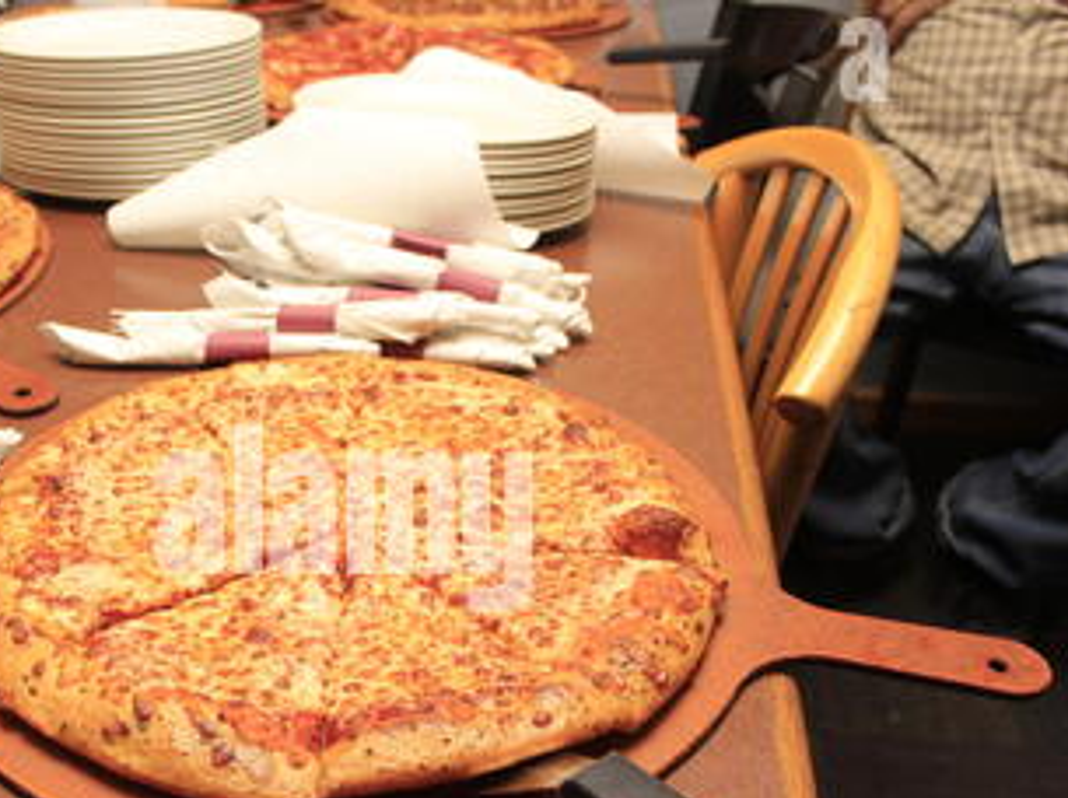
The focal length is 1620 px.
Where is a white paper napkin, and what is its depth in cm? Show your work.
Pixel: (330, 180)
Opposite edges: (110, 211), (484, 173)
Span in the image = √((484 - 110)² + (211 - 173)²) = 376 px
Actual span ≈ 26.8 cm
Distance = focal length · actual span / span in the image = 1620 · 26.8 / 376 = 115.5 cm
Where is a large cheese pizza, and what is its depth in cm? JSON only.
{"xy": [337, 582], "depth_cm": 81.2}
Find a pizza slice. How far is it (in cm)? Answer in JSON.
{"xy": [194, 694], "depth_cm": 72.1}
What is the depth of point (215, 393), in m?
0.957
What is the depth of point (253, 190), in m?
1.173
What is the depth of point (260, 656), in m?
0.755
